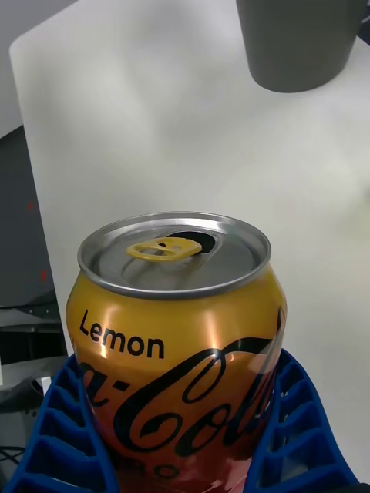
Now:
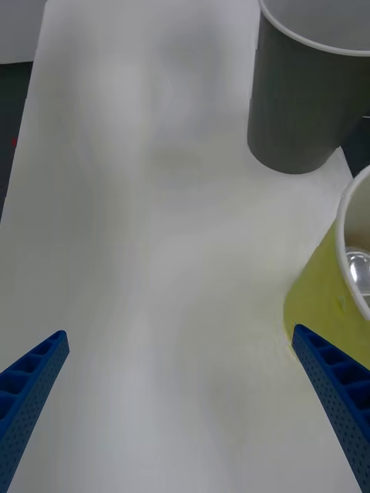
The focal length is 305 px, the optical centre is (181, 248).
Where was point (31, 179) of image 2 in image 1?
[61, 213]
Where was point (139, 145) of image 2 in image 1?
[146, 136]
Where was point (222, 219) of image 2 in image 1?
[262, 166]
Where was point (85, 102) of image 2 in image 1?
[79, 123]
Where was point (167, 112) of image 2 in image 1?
[159, 94]
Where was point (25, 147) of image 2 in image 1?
[43, 188]
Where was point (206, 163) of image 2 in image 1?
[220, 121]
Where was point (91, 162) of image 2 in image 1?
[109, 172]
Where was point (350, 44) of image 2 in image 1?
out of view
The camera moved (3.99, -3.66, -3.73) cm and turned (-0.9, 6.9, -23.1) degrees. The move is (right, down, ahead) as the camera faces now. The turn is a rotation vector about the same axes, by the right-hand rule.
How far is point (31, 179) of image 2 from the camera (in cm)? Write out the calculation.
In image 1: (61, 213)
Lens distortion: small
With the camera's turn undone = (61, 213) rotated by (0.9, -6.9, 23.1) degrees = (43, 152)
Parallax in y = 152 - 179 = -27 px
Pixels from centre = 152 - 248 = -96 px
Depth = (focal length * move down - pixels from centre * move ahead) / parallax = (305 * (-3.66) - (-96) * (-3.73)) / (-27) = (-1116.3 - 358.08) / (-27) = -1474.38 / (-27) = 54.6 cm
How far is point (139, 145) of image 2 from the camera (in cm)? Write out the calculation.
In image 1: (146, 136)
Lens distortion: small
With the camera's turn undone = (146, 136) rotated by (0.9, -6.9, 23.1) degrees = (158, 117)
Parallax in y = 117 - 145 = -28 px
Pixels from centre = 117 - 248 = -131 px
Depth = (focal length * move down - pixels from centre * move ahead) / parallax = (305 * (-3.66) - (-131) * (-3.73)) / (-28) = (-1116.3 - 488.63) / (-28) = -1604.93 / (-28) = 57.3 cm
